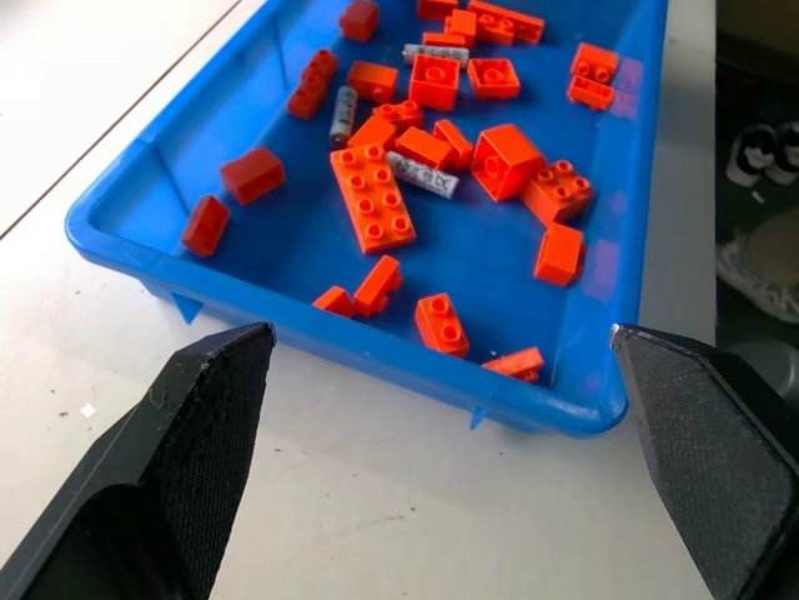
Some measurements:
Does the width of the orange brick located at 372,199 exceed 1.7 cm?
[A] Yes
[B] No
A
